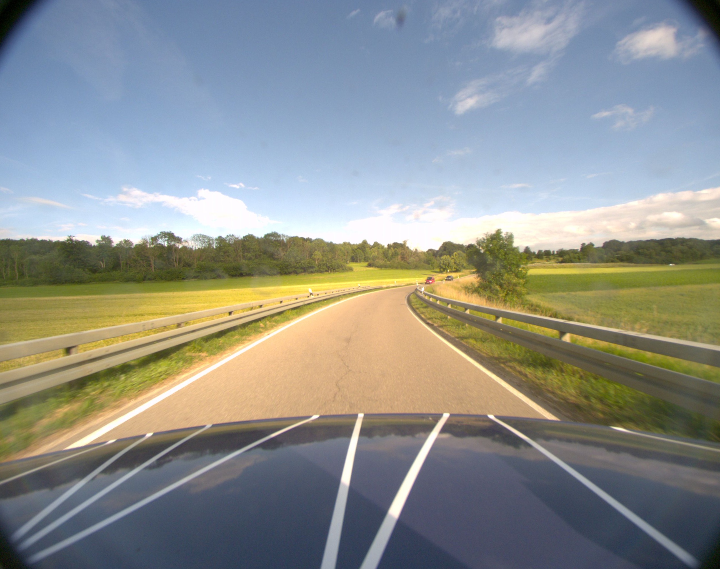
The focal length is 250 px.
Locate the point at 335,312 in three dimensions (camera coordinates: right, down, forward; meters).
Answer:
(-1.43, 1.37, 14.02)

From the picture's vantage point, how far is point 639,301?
128ft

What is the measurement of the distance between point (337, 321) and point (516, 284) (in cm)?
1757

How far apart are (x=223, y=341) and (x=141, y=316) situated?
47.4m

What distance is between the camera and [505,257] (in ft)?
73.7

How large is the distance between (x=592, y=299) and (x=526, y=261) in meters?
30.0

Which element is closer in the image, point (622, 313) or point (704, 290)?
point (622, 313)

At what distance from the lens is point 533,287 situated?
62.5 m

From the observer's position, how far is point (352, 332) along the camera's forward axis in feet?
28.5

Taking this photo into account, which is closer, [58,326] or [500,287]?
[500,287]

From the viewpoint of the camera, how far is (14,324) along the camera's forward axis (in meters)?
36.6

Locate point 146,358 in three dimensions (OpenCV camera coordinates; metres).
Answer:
(-3.53, 1.17, 4.15)

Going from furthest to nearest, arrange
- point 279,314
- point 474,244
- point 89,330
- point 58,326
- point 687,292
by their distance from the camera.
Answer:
point 687,292, point 58,326, point 89,330, point 474,244, point 279,314

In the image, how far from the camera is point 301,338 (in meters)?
7.69

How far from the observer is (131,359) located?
3.95m

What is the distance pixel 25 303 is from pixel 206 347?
9835 centimetres

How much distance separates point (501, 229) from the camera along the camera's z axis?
77.0ft

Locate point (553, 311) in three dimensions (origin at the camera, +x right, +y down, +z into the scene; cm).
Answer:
(2482, 314, 3273)

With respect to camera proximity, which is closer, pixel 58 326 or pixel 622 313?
pixel 622 313

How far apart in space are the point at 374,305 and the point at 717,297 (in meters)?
59.9

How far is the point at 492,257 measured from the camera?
2246 cm

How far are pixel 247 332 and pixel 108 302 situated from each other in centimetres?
7757

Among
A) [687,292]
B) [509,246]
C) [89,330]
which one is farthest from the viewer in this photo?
[687,292]
